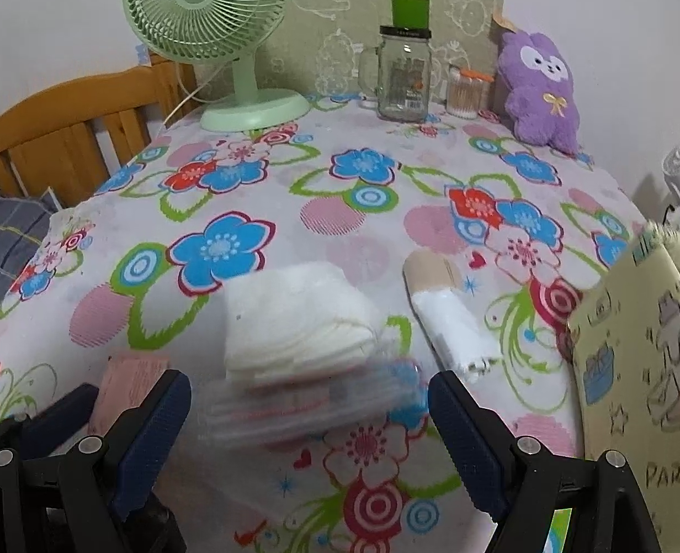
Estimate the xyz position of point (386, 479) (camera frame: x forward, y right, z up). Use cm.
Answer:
(13.6, 2.3, -9.3)

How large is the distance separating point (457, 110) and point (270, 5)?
0.330 meters

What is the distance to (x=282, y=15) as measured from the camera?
0.315 metres

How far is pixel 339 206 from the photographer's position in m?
0.286

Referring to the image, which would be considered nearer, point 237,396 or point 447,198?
point 237,396

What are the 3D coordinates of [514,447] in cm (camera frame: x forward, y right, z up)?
(7.0, 4.6, -4.3)

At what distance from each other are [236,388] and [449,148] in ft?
1.218

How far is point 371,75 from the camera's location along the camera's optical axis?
20.48 inches

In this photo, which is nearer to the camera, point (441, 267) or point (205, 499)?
point (205, 499)

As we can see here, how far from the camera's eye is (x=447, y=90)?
48.4cm

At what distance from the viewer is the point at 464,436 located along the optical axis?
86 millimetres

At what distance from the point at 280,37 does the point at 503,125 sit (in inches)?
15.92

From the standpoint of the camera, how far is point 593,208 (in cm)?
31.0

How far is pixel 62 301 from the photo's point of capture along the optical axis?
0.206 meters

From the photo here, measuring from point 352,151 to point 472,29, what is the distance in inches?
14.34

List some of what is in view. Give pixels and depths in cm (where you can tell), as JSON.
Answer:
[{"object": "yellow-green gift bag", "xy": [654, 390]}, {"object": "purple plush toy", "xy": [541, 85], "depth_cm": 38.6}, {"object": "glass jar mug", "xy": [402, 69]}, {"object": "green desk fan", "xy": [222, 16], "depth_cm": 28.7}]

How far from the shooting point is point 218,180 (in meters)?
0.325

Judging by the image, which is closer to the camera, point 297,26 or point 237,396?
point 237,396
